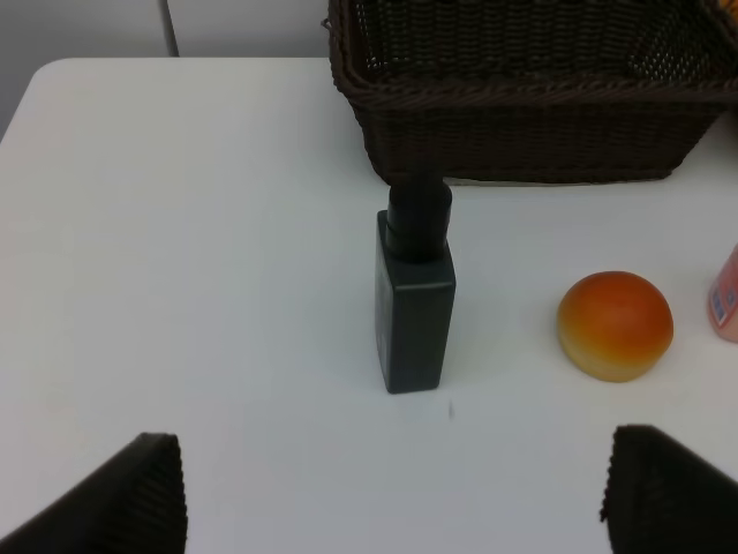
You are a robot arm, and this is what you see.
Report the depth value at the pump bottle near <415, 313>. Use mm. 357
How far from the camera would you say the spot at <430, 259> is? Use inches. 13.5
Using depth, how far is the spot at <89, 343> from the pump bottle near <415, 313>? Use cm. 22.9
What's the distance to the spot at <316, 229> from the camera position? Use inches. 20.9
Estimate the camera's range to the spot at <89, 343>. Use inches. 17.9
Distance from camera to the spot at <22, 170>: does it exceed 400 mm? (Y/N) Y
